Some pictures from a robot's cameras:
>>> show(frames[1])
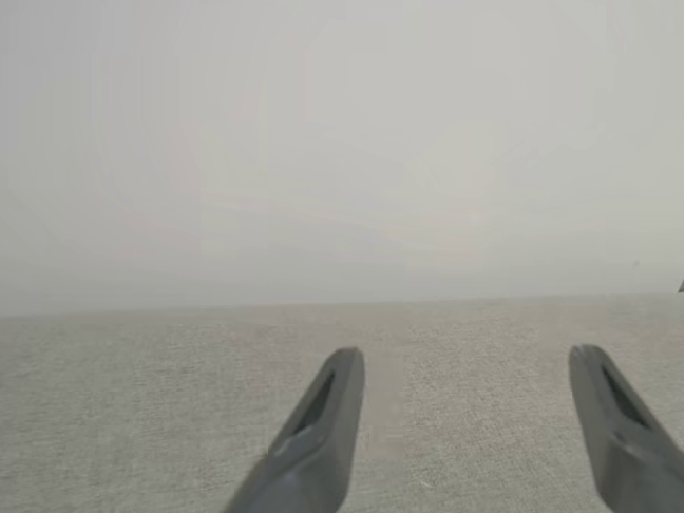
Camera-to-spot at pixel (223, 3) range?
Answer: Along the camera's viewing axis, the spot at pixel (223, 3) is 41.3 cm out.
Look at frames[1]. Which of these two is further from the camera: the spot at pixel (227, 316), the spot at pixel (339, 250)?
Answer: When the spot at pixel (227, 316) and the spot at pixel (339, 250) are compared by camera distance, the farther is the spot at pixel (339, 250).
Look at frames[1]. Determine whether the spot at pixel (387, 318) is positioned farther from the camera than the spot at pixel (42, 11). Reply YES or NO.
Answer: NO
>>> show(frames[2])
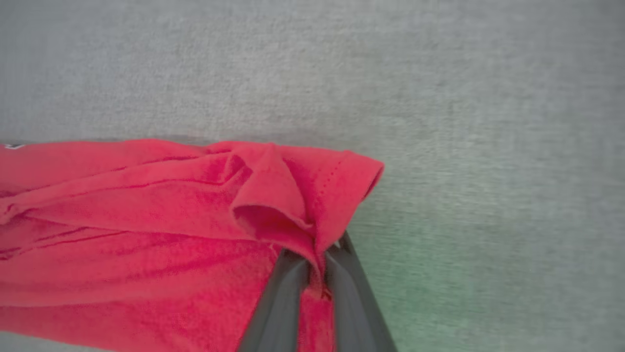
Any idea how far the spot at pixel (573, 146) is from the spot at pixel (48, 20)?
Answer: Straight-line distance, the spot at pixel (573, 146) to the spot at pixel (48, 20): 35.6 cm.
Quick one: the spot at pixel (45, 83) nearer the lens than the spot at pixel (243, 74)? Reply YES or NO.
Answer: NO
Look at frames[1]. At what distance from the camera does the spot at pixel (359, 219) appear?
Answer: The camera sees the spot at pixel (359, 219) at a depth of 51.8 cm.
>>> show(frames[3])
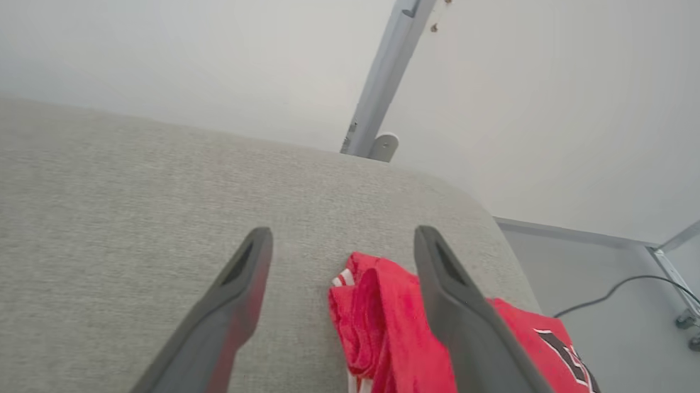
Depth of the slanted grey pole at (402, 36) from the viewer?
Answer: The distance between the lens and the slanted grey pole at (402, 36) is 47.8 cm.
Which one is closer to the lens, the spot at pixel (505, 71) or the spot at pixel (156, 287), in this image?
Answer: The spot at pixel (505, 71) and the spot at pixel (156, 287) differ in depth, and the closer of them is the spot at pixel (156, 287).
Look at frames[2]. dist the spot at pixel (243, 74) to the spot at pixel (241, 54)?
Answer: Going straight from the spot at pixel (243, 74) to the spot at pixel (241, 54) covers 1.3 cm.
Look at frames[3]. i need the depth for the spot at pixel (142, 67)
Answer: The spot at pixel (142, 67) is at a depth of 40.7 cm.
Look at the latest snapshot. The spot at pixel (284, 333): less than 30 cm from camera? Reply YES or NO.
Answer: YES
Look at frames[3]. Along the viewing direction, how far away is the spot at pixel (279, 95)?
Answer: From the lens, the spot at pixel (279, 95) is about 48.0 cm away.
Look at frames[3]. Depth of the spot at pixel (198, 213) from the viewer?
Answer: The spot at pixel (198, 213) sits 25.5 cm from the camera.
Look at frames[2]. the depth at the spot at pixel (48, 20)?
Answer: The range from the camera to the spot at pixel (48, 20) is 17.8 cm.
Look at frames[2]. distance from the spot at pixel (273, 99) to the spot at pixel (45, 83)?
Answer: distance from the spot at pixel (273, 99) to the spot at pixel (45, 83) is roughly 17.9 cm
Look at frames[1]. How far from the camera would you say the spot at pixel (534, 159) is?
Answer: The camera sees the spot at pixel (534, 159) at a depth of 52.6 cm.
